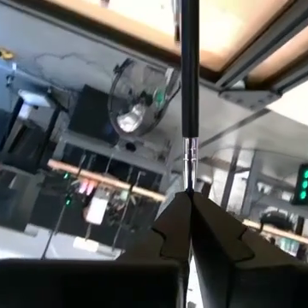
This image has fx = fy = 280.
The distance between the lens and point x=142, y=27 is 0.325 m.
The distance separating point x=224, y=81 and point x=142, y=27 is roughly 0.120 m.
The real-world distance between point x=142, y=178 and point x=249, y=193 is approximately 1.213 m.
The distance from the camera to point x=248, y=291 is 0.050 m.
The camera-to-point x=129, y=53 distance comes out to 0.356 m.
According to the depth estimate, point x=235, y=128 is 2.696 m from the camera.
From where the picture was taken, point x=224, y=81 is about 0.351 m away.
